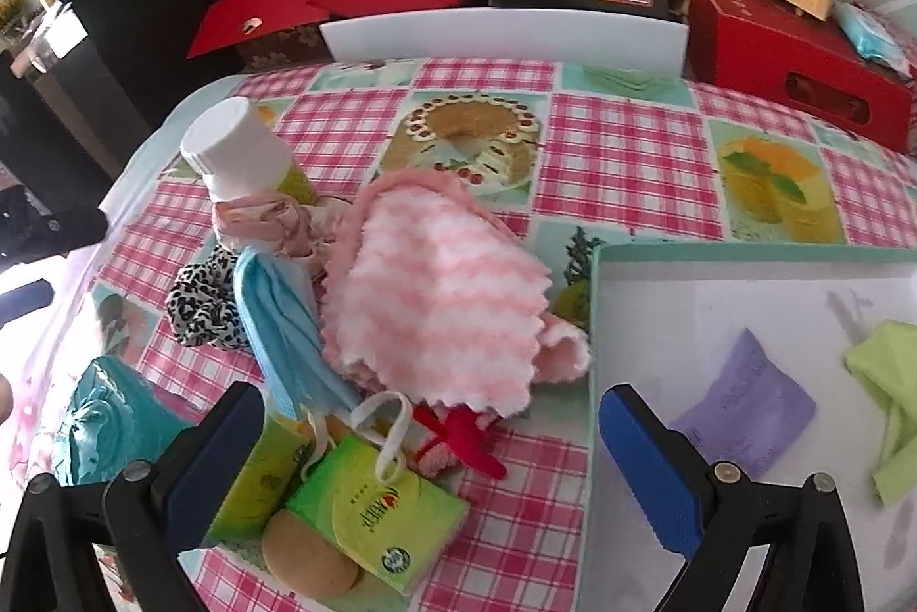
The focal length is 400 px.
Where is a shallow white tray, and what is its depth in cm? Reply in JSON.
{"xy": [684, 277], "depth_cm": 18.7}
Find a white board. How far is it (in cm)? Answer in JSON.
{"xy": [507, 37], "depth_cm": 35.6}
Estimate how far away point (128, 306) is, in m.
0.274
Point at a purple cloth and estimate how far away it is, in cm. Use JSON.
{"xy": [750, 408], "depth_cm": 12.9}
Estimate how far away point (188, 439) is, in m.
0.074
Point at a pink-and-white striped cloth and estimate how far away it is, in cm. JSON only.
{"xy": [441, 290], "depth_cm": 19.3}
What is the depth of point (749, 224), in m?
0.197
